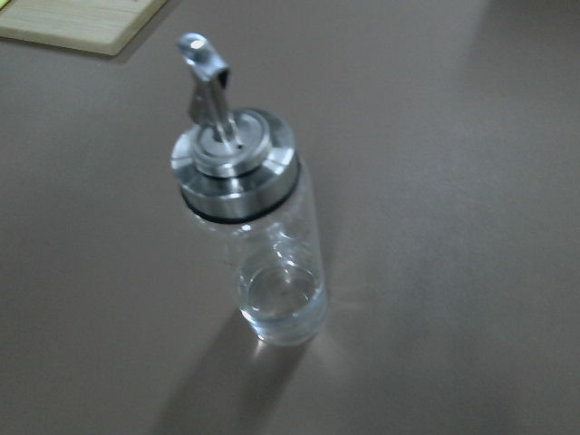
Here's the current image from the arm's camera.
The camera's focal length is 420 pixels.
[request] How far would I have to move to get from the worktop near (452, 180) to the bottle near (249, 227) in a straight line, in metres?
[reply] 0.218
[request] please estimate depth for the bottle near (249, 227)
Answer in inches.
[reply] 7.4
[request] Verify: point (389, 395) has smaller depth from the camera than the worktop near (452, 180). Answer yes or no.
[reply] Yes.
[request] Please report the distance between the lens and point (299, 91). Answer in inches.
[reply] 16.7
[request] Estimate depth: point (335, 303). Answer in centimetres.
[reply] 29.8
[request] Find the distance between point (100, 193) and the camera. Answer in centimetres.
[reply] 38.3
